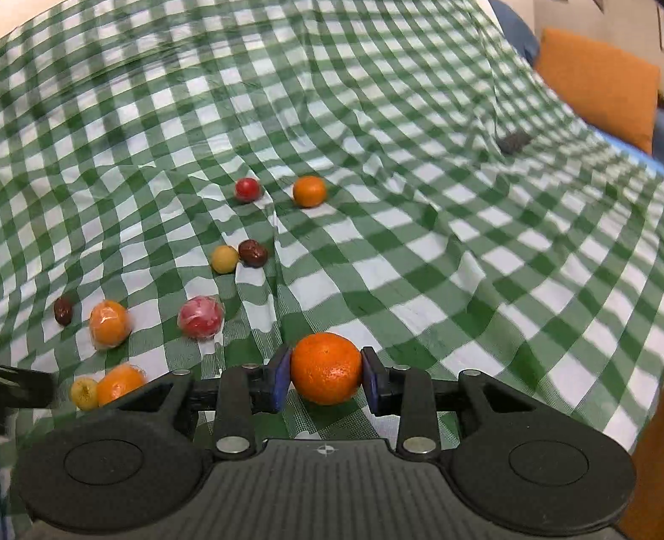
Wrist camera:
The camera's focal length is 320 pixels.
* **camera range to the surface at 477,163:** 392 millimetres.
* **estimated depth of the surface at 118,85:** 361 millimetres.
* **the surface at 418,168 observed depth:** 408 millimetres.
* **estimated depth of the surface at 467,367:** 180 millimetres.
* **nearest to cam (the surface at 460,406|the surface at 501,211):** The surface at 460,406.
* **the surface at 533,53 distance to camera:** 838 millimetres.
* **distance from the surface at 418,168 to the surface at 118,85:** 493 millimetres.
